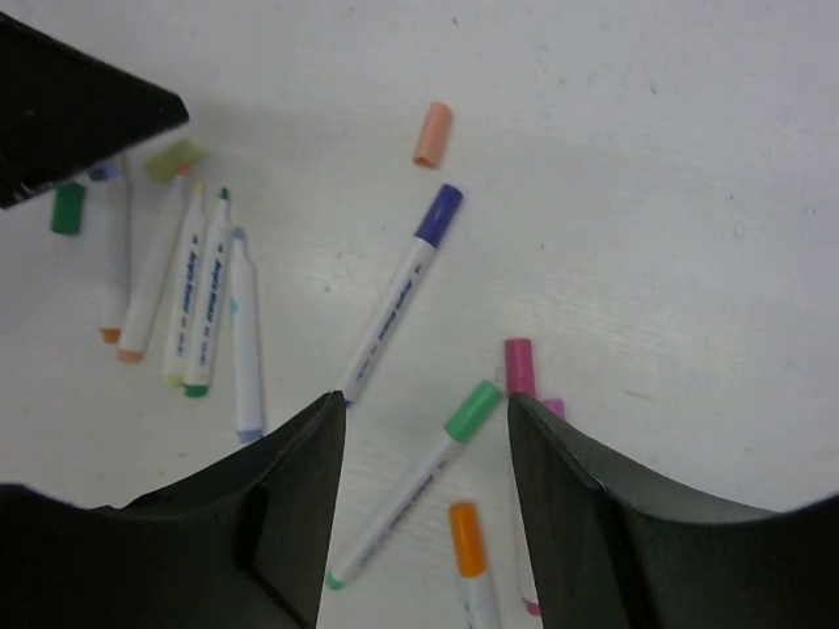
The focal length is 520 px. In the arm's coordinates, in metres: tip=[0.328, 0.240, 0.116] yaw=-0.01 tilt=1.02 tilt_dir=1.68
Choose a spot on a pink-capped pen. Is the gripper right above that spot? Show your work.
Pink-capped pen: at (521, 364)
Where the gripper would land: (467, 387)
Offset right in the picture: about 0.026 m
Offset up in the picture: about 0.009 m
Picture right, in the arm's axes = (cos(yaw), sin(yaw)) = (cos(-0.01), sin(-0.01)) = (1.000, -0.010)
Picture up, in the arm's axes = (-sin(yaw), cos(yaw)) = (0.010, 1.000)
Move = offset right * picture right + offset up * picture up = 0.026 * (1.000, -0.010) + 0.009 * (0.010, 1.000) = (0.026, 0.009) m
Target = tip + move = (0.328, 0.240) + (0.026, 0.009) = (0.354, 0.249) m
Length of the move = sqrt(0.026^2 + 0.009^2) = 0.028 m
Lined up (within 0.02 m)? 0.028 >= 0.02, so no
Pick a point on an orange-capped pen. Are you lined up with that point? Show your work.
Orange-capped pen: at (469, 551)
Where the gripper would land: (467, 387)
Offset right in the picture: about 0.002 m
Offset up in the picture: about -0.075 m
Picture right, in the arm's axes = (cos(yaw), sin(yaw)) = (cos(-0.01), sin(-0.01)) = (1.000, -0.010)
Picture up, in the arm's axes = (-sin(yaw), cos(yaw)) = (0.010, 1.000)
Move = offset right * picture right + offset up * picture up = 0.002 * (1.000, -0.010) + (-0.075) * (0.010, 1.000) = (0.001, -0.075) m
Target = tip + move = (0.328, 0.240) + (0.001, -0.075) = (0.329, 0.165) m
Length of the move = sqrt(0.001^2 + (-0.075)^2) = 0.075 m
Lined up (within 0.02 m)? 0.075 >= 0.02, so no
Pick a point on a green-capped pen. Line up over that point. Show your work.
Green-capped pen: at (413, 492)
Where the gripper would land: (467, 387)
Offset right in the picture: about -0.025 m
Offset up in the picture: about -0.050 m
Picture right, in the arm's axes = (cos(yaw), sin(yaw)) = (cos(-0.01), sin(-0.01)) = (1.000, -0.010)
Picture up, in the arm's axes = (-sin(yaw), cos(yaw)) = (0.010, 1.000)
Move = offset right * picture right + offset up * picture up = -0.025 * (1.000, -0.010) + (-0.050) * (0.010, 1.000) = (-0.026, -0.050) m
Target = tip + move = (0.328, 0.240) + (-0.026, -0.050) = (0.302, 0.190) m
Length of the move = sqrt((-0.026)^2 + (-0.050)^2) = 0.056 m
Lined up before moving (within 0.02 m)? 0.056 >= 0.02, so no
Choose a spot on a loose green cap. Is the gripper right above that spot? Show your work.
Loose green cap: at (66, 207)
Where the gripper would land: (467, 387)
Offset right in the picture: about -0.226 m
Offset up in the picture: about 0.101 m
Picture right, in the arm's axes = (cos(yaw), sin(yaw)) = (cos(-0.01), sin(-0.01)) = (1.000, -0.010)
Picture up, in the arm's axes = (-sin(yaw), cos(yaw)) = (0.010, 1.000)
Move = offset right * picture right + offset up * picture up = -0.226 * (1.000, -0.010) + 0.101 * (0.010, 1.000) = (-0.225, 0.103) m
Target = tip + move = (0.328, 0.240) + (-0.225, 0.103) = (0.103, 0.343) m
Length of the move = sqrt((-0.225)^2 + 0.103^2) = 0.247 m
Lined up (within 0.02 m)? 0.247 >= 0.02, so no
